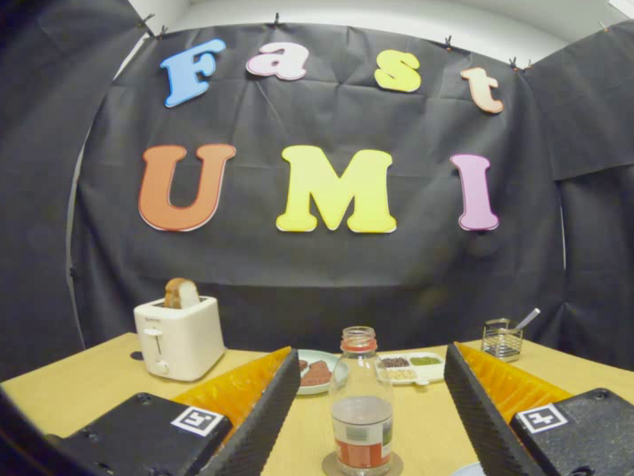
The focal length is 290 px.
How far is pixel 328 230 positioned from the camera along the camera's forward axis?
80.8 centimetres

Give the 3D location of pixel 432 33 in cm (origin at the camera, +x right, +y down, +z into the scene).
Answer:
(50.2, -118.0, 102.5)

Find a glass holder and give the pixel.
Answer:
[503,338]

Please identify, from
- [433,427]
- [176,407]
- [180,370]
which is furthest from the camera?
[180,370]

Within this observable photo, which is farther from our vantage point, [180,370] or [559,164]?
[559,164]

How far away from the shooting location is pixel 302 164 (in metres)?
0.844

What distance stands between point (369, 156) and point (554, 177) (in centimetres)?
81.6

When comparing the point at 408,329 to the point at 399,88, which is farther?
the point at 399,88

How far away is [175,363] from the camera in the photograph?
0.438 m

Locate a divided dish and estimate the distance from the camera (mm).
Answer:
(414, 366), 541 mm

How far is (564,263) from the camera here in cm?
84.2

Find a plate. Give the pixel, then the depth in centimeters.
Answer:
(320,374), 50.6 centimeters

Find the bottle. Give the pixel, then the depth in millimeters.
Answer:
(362, 405), 209 millimeters

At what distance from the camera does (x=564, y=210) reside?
858mm

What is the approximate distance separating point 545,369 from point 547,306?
55.5 centimetres

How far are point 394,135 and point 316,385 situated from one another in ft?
2.820

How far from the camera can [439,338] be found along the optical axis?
78.2 cm

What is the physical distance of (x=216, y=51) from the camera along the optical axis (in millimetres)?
892

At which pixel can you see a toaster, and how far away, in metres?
(178, 337), 0.449 metres

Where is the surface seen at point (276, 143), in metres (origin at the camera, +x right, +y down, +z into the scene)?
(-0.132, -0.329, 0.851)

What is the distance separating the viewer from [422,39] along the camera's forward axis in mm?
983

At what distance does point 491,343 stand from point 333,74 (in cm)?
109.8

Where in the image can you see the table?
(85, 387)
